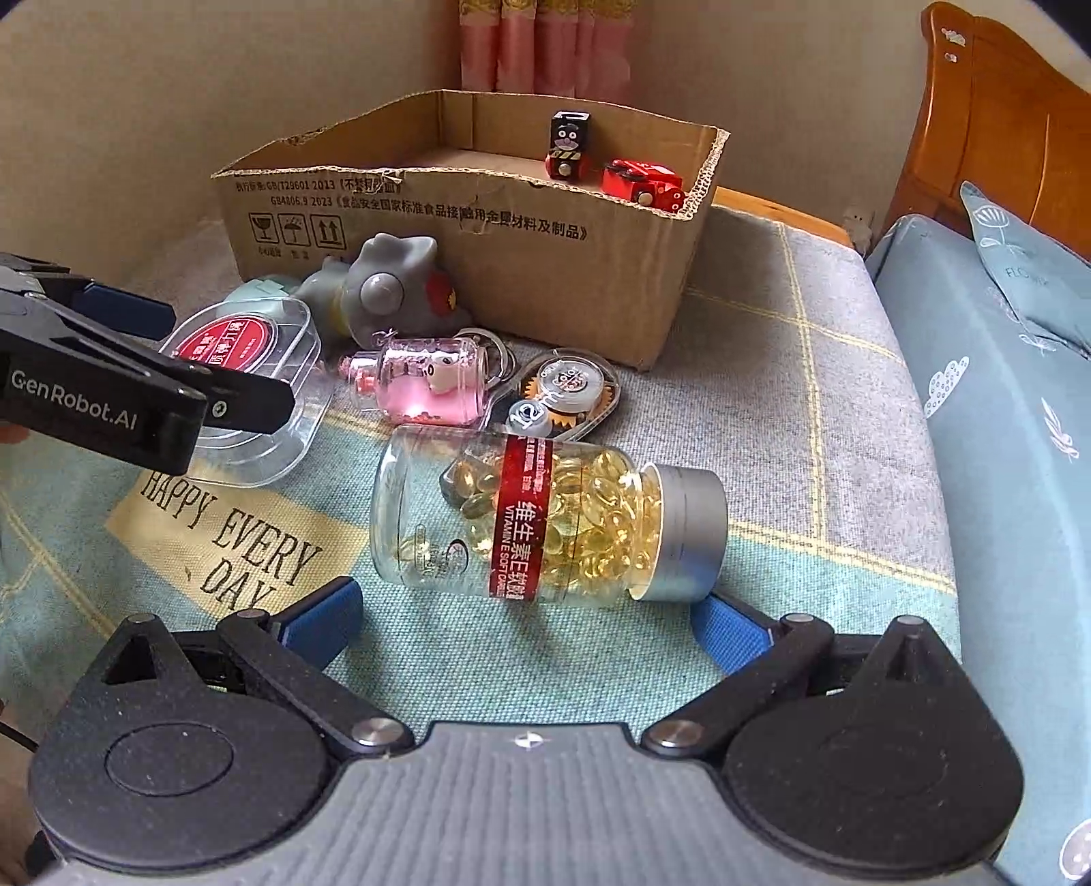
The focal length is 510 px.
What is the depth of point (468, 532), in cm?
11.4
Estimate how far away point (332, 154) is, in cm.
28.5
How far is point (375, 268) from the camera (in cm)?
18.5
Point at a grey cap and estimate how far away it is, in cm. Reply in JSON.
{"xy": [695, 499], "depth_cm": 11.7}
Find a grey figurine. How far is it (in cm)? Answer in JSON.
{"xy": [395, 287], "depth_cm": 18.5}
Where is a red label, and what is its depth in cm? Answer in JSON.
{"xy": [528, 456], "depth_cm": 11.8}
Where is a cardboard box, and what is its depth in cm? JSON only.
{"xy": [554, 262], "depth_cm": 18.9}
